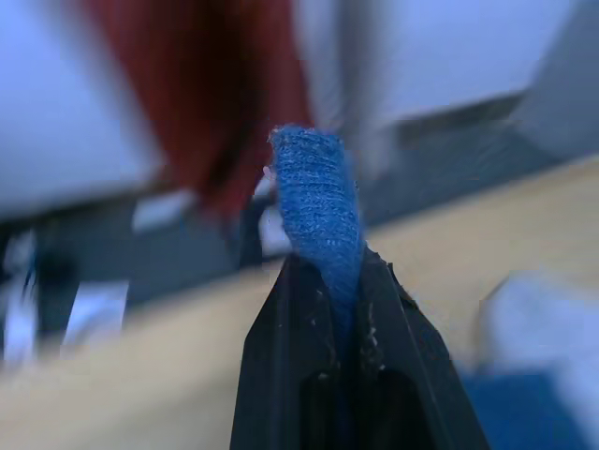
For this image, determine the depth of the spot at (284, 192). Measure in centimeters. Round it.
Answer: about 8 cm
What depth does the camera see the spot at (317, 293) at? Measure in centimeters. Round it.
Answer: about 7 cm
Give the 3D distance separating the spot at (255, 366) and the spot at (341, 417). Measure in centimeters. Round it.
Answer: about 2 cm
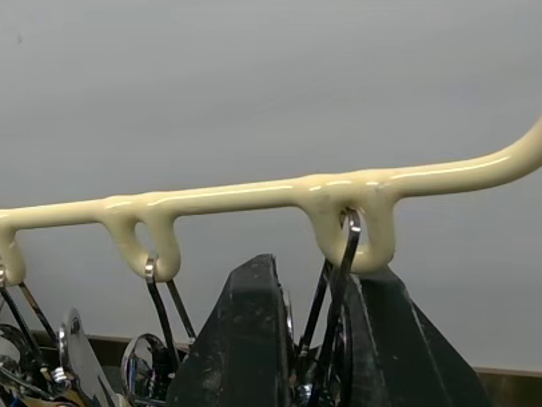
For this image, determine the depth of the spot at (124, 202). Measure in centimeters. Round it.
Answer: about 11 cm
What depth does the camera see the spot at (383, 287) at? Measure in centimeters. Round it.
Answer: about 8 cm
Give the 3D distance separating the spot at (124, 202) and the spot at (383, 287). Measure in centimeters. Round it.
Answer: about 6 cm
